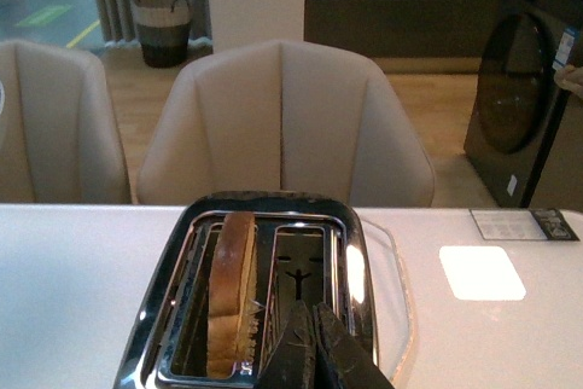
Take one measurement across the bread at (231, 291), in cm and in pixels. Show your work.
Actual size ~ 10.9 cm
Opposite edges: (229, 375), (234, 211)
Apparent size = sqrt((234 - 229)**2 + (375 - 211)**2) = 164 px
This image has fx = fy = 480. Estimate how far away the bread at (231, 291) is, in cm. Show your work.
Distance from the camera = focal length * actual size / apparent size = 480 * 10.9 / 164 = 31.9 cm
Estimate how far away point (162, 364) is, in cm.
28.2
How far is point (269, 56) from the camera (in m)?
0.86
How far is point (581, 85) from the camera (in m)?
1.42
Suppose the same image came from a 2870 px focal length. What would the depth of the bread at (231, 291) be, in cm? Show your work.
Distance from the camera = focal length * actual size / apparent size = 2870 * 10.9 / 164 = 190.8 cm
